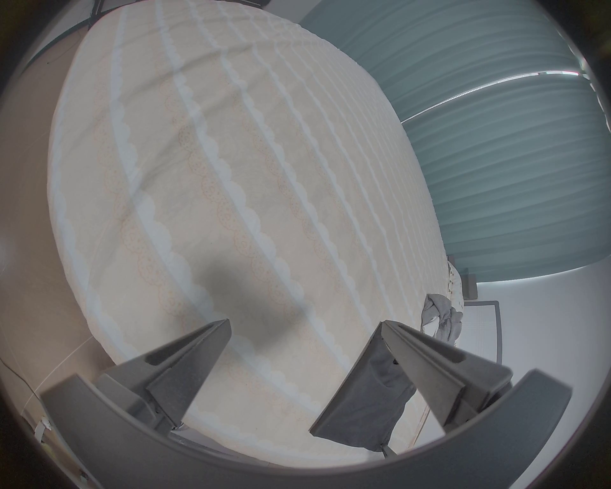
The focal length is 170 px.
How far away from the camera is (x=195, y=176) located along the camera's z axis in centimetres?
12.3

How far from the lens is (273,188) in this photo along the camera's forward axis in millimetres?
174

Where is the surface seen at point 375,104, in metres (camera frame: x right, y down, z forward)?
(0.302, -0.597, 0.538)

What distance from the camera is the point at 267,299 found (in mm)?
152

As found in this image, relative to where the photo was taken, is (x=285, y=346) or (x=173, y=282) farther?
(x=285, y=346)

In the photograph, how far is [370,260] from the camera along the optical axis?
0.907 ft

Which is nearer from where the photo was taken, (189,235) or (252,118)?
(189,235)

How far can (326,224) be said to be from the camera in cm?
21.9

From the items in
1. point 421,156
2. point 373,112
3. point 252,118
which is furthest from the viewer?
point 421,156

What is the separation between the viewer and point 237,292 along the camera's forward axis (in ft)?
0.445

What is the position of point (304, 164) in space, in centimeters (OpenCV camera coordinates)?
(-0.1, -10.8, 20.9)

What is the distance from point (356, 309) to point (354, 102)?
0.541m

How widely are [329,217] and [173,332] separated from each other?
213 millimetres

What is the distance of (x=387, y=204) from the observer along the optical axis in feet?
1.189

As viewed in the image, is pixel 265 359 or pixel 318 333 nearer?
pixel 265 359

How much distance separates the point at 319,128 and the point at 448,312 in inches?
28.09

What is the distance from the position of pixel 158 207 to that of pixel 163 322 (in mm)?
89

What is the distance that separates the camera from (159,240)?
0.101 m

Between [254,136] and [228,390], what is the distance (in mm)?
261

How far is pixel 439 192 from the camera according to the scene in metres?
1.156

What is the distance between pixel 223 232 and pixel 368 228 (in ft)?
0.780

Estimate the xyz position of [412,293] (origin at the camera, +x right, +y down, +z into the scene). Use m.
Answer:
(0.308, 0.138, 0.411)

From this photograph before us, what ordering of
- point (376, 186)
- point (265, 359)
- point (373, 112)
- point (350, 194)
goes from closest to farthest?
point (265, 359) < point (350, 194) < point (376, 186) < point (373, 112)
